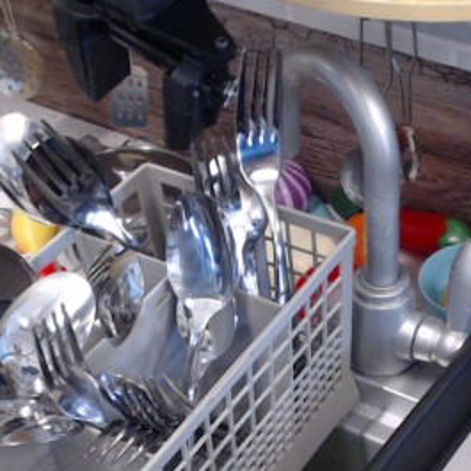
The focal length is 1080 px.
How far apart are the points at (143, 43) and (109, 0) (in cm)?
2.5
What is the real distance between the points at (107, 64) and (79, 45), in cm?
2.9
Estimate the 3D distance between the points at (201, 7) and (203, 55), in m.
0.027
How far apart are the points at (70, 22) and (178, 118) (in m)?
0.063
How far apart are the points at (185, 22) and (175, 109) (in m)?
0.039
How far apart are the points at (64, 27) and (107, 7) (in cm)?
3.5
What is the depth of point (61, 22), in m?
0.486
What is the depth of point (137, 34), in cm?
48.3
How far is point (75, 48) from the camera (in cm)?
49.6
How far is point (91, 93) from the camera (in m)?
0.522
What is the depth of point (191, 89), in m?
0.471
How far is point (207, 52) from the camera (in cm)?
45.8
